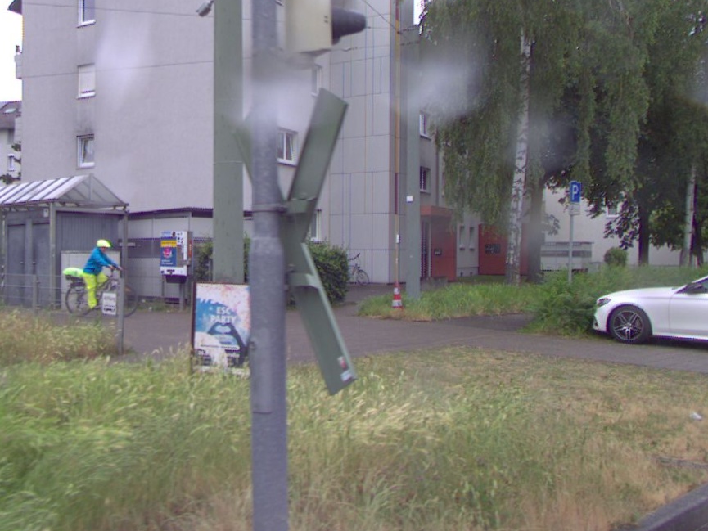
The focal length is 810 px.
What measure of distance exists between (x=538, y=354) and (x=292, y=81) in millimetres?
10434

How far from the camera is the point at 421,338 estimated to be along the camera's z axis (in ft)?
48.7

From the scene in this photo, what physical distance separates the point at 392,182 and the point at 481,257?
20.3 metres

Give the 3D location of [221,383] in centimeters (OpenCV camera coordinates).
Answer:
(-117, 100, 710)

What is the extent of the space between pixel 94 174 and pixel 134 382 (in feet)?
44.9

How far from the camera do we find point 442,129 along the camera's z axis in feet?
73.5

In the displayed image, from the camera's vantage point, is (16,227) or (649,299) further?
(16,227)

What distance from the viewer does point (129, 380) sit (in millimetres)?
7018

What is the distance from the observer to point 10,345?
10.5 metres

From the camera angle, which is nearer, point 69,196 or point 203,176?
point 69,196

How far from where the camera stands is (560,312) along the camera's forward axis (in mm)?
16914

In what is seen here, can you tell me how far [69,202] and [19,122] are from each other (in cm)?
1345

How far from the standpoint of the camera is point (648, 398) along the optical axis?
30.9 feet

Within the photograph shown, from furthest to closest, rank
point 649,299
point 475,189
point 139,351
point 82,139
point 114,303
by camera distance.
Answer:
point 82,139
point 475,189
point 649,299
point 114,303
point 139,351

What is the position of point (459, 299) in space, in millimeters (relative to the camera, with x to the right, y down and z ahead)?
(2294, 739, 19525)

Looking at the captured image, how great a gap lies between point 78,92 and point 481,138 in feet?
52.9

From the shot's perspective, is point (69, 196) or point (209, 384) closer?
point (209, 384)

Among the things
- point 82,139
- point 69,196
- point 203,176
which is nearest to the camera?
point 69,196

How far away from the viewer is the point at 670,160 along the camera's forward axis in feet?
120

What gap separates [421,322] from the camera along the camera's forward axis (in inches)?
681

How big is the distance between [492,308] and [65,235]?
10296mm

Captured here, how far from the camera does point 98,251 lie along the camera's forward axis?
16857 mm

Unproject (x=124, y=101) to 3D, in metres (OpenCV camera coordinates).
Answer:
(-8.29, -5.76, 28.59)
